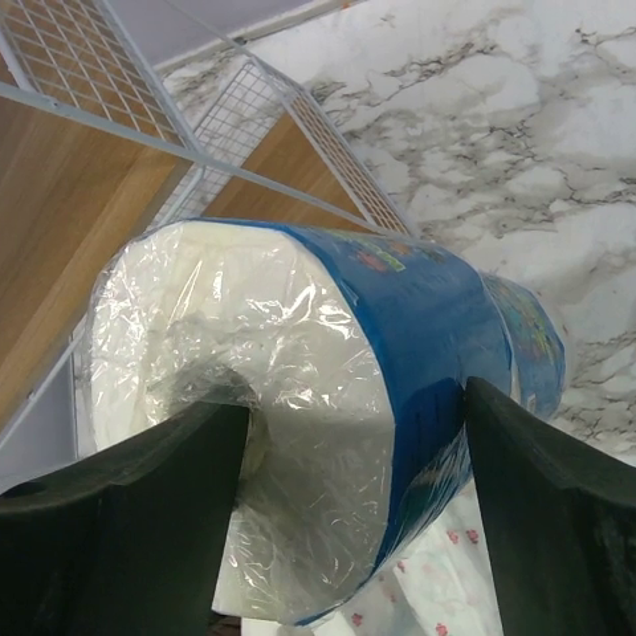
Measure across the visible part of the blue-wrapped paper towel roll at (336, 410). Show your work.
Physical size ~ 10.1 cm
Endpoints: (169, 226), (434, 517)
Size in the image = sqrt((434 - 169)**2 + (517 - 226)**2) = 394 px
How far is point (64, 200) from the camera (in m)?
0.277
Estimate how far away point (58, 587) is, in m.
0.059
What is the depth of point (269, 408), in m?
0.120
